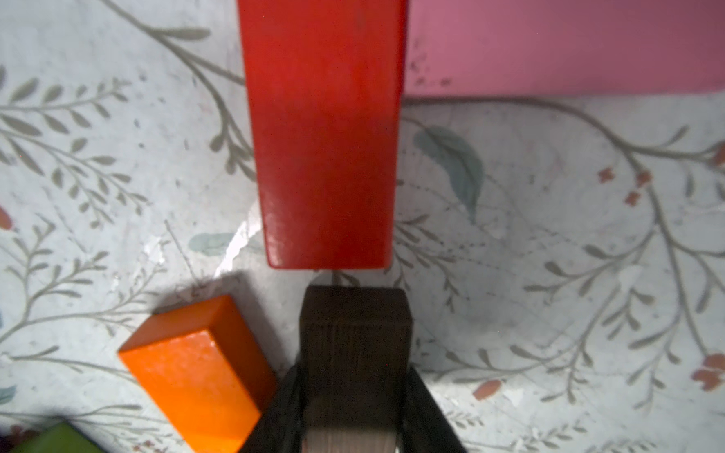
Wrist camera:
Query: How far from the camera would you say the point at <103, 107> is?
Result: 0.063 m.
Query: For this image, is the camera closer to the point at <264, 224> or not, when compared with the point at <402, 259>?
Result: Yes.
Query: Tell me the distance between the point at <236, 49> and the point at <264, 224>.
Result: 0.037 m.
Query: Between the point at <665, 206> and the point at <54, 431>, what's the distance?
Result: 0.211 m.
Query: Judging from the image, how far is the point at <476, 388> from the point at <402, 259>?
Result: 0.058 m.
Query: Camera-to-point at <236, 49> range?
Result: 0.060 m.
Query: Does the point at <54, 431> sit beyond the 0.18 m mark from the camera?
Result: No.
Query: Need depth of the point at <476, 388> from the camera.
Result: 0.100 m.
